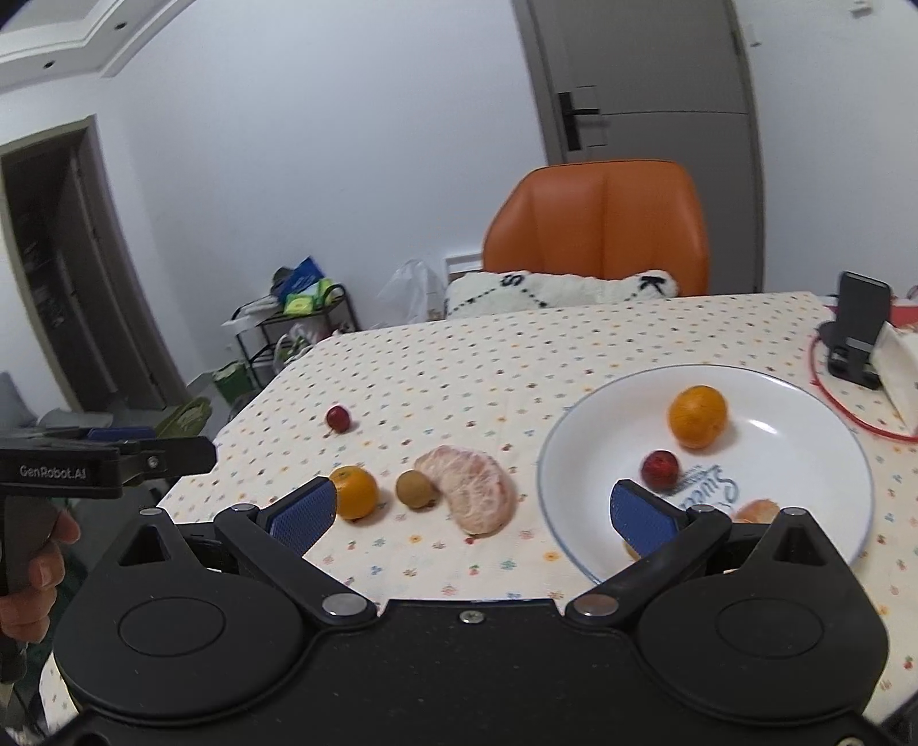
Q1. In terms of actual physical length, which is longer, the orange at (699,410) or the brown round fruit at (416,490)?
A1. orange

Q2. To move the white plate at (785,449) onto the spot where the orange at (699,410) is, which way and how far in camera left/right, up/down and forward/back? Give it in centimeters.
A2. left 6.2 / up 2.7 / forward 2.2

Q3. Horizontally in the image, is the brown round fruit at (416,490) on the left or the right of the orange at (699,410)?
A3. left

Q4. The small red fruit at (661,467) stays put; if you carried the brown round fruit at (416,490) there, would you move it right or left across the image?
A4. right

